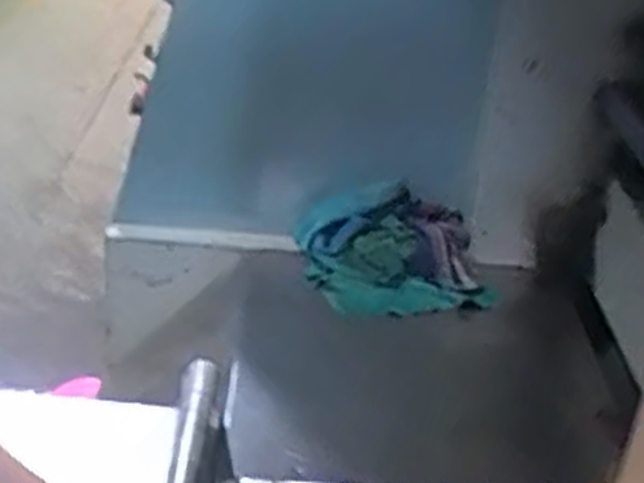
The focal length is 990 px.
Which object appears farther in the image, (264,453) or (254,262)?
(254,262)

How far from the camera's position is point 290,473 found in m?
1.110

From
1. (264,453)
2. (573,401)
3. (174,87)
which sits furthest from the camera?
(174,87)

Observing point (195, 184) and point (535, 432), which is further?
point (195, 184)

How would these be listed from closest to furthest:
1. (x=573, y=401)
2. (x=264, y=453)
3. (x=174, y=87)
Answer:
(x=264, y=453) → (x=573, y=401) → (x=174, y=87)

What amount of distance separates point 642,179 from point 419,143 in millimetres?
363

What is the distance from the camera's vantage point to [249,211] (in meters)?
1.578

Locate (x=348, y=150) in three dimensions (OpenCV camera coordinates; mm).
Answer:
(41, -142, 1554)

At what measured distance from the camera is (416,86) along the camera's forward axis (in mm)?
1491

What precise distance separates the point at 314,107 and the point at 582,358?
563 mm

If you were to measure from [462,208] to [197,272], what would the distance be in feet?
1.391

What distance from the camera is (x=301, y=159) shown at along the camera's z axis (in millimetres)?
1568

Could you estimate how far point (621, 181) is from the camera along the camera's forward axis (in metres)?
1.344

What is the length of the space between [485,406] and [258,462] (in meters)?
0.420

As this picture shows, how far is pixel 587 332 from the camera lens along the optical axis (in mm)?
1405

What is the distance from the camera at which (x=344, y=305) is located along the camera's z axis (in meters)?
1.496

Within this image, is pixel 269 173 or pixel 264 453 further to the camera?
pixel 269 173

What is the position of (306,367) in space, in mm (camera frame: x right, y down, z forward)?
(-23, 186, 1460)

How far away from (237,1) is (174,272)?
1.401 feet

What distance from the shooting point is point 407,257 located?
149.3 centimetres

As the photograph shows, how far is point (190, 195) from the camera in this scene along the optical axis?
1.576m

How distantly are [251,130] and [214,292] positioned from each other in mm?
261

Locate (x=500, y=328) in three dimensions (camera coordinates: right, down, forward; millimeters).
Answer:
(267, 131, 1469)
